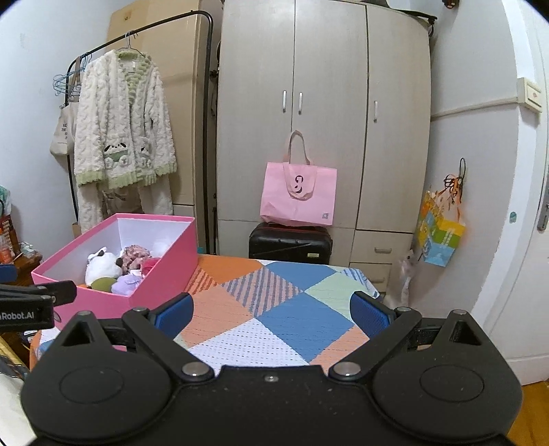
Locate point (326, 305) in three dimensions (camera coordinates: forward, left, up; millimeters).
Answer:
(439, -99, -121)

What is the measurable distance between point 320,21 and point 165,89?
34.76 inches

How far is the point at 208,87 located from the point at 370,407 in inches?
60.34

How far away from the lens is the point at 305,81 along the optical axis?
99.7cm

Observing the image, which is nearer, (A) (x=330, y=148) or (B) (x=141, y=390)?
(B) (x=141, y=390)

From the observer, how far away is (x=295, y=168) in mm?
1093

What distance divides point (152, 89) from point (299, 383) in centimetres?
134.4

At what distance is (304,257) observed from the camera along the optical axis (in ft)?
3.473

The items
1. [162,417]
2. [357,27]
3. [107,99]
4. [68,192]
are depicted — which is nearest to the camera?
[162,417]

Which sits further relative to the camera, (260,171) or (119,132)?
(260,171)

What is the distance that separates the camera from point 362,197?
1176 mm

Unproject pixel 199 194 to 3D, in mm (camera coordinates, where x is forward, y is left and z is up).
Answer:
(1407, 403, 246)

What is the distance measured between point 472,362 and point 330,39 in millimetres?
1304

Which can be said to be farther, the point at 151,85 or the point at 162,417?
the point at 151,85

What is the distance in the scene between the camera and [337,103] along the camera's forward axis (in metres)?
1.023

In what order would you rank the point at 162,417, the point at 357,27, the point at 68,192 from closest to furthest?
the point at 162,417
the point at 357,27
the point at 68,192

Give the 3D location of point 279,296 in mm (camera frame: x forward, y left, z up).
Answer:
(460, -17, -107)

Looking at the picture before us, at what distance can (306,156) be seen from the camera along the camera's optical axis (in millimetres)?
1129

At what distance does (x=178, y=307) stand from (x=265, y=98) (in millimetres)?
1146

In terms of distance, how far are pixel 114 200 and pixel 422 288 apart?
1.789 metres

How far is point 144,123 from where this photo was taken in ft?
3.367

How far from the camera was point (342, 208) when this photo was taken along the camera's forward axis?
47.51 inches

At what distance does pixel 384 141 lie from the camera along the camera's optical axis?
1064mm
